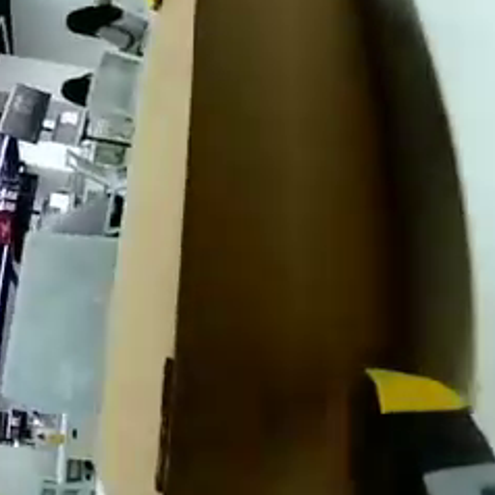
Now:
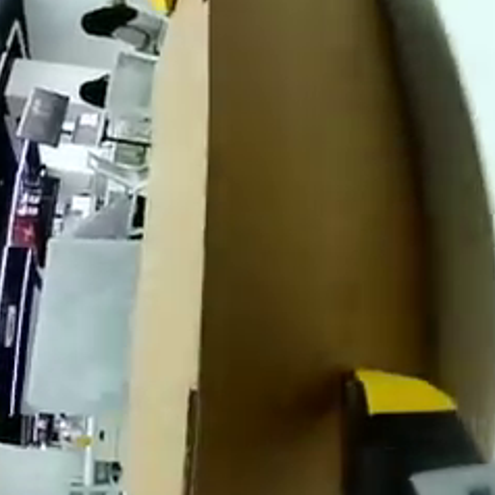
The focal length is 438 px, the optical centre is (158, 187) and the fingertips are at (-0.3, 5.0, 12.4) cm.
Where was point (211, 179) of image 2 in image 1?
[190, 172]
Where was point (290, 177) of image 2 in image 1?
[271, 168]
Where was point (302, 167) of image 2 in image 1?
[283, 159]
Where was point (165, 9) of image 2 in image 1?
[152, 2]
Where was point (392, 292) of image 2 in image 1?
[367, 290]
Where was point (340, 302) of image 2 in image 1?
[315, 301]
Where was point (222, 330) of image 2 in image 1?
[196, 327]
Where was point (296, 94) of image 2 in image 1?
[279, 89]
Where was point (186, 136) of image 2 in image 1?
[167, 126]
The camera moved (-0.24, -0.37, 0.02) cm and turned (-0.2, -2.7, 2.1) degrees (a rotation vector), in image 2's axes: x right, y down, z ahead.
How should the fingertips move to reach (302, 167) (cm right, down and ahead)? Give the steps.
Match in image 1: (283, 159)
Lens distortion: too large to triangulate
Estimated depth ≈ 14.6 cm
Right of the camera ≈ 5.0 cm
Down from the camera ≈ -0.7 cm
From the fingertips = (right, down, depth) - fingertips = (5.0, -0.7, 14.6) - (-0.3, 5.0, 12.4) = (5.3, -5.7, 2.2) cm
Would the fingertips close on that exact spot? no
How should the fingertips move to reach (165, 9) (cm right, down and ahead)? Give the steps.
Match in image 1: (152, 2)
Lens distortion: too large to triangulate
Estimated depth ≈ 26.7 cm
Right of the camera ≈ 0.5 cm
Down from the camera ≈ -11.6 cm
From the fingertips = (right, down, depth) - fingertips = (0.5, -11.6, 26.7) - (-0.3, 5.0, 12.4) = (0.8, -16.6, 14.3) cm
Would the fingertips close on that exact spot? no
